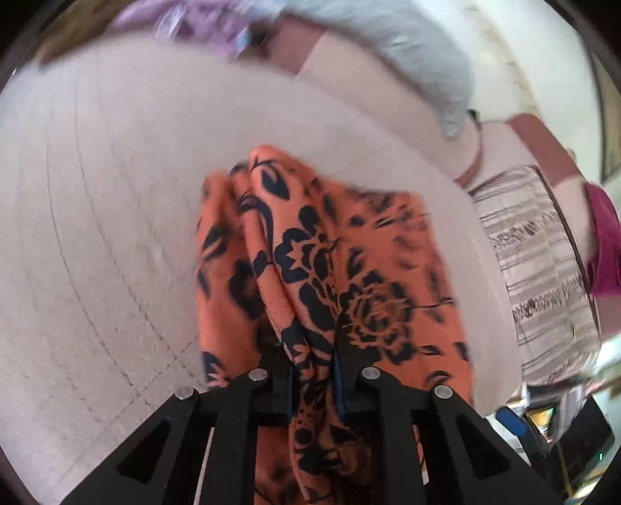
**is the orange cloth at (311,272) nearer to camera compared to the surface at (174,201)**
Yep.

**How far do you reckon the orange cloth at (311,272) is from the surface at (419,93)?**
62.3 cm

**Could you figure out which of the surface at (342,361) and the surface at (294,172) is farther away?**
The surface at (294,172), it's more distant.

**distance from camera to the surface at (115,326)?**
Roughly 9.6 cm.

